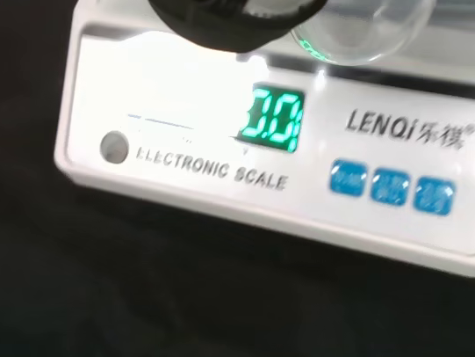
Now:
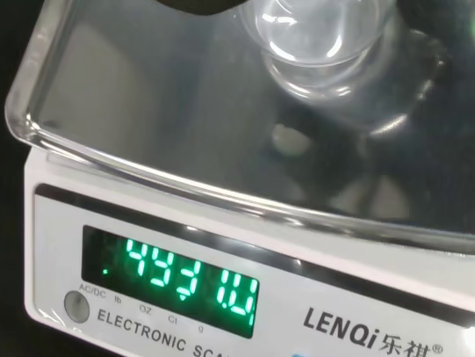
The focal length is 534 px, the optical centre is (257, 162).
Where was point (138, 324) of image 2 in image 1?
[180, 156]
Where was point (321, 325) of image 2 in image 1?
[363, 126]
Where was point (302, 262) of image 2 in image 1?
[348, 66]
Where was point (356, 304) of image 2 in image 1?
[396, 99]
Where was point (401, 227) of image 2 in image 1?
[445, 4]
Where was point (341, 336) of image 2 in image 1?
[381, 133]
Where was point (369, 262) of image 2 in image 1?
[410, 56]
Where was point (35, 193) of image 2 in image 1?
[82, 33]
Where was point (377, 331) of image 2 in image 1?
[415, 122]
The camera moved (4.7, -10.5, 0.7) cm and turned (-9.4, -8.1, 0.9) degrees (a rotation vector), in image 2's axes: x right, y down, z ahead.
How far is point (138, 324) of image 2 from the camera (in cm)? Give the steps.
In image 1: (180, 156)
Lens distortion: small
Corrected for the turn = (180, 156) rotated by (9.4, 8.1, -0.9) degrees = (255, 68)
Parallax in y = 68 - 324 = -256 px
Pixels from centre = 68 - 162 = -94 px
Depth = (focal length * move down - pixels from centre * move ahead) / parallax = (534 * (-10.5) - (-94) * 0.7) / (-256) = (-5607 - (-65.8)) / (-256) = -5541.2 / (-256) = 21.6 cm
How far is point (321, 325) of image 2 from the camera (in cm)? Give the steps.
In image 1: (363, 126)
Lens distortion: small
Corrected for the turn = (363, 126) rotated by (9.4, 8.1, -0.9) degrees = (447, 30)
Parallax in y = 30 - 325 = -295 px
Pixels from centre = 30 - 162 = -132 px
Depth = (focal length * move down - pixels from centre * move ahead) / parallax = (534 * (-10.5) - (-132) * 0.7) / (-295) = (-5607 - (-92.4)) / (-295) = -5514.6 / (-295) = 18.7 cm
